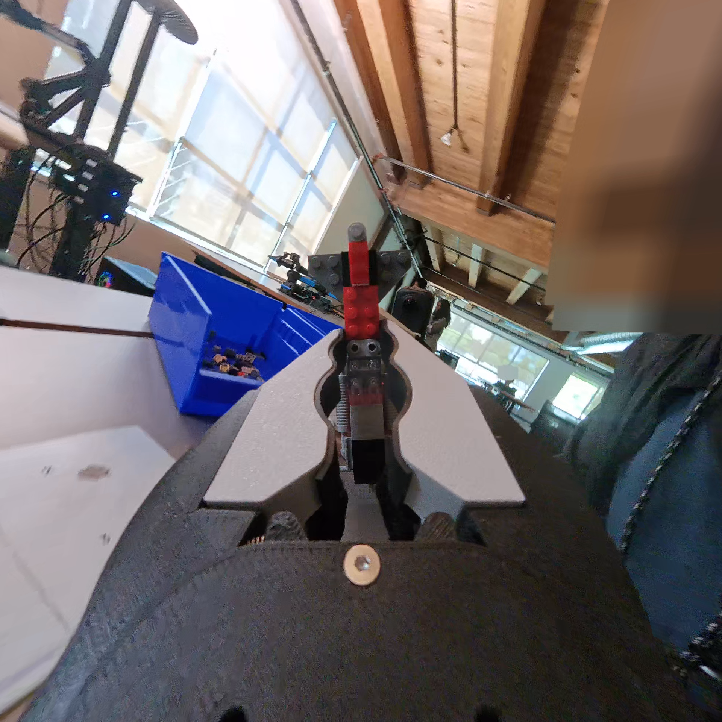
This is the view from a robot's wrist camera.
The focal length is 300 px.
Seen from the camera, the spot at pixel column 231, row 446 lies at a depth of 0.076 meters.
Between the spot at pixel column 151, row 182 and the spot at pixel column 69, row 59, the one that lies farther from the camera is the spot at pixel column 151, row 182.
The distance between the lens and the spot at pixel column 700, row 366 is 0.274 meters.
The distance between the lens and the spot at pixel column 549, row 80 is 2.661 meters.
The camera is separated from the spot at pixel column 6, row 321 by 0.289 meters.
The distance from the camera to the spot at pixel column 396, row 449 comes out to 0.075 meters.
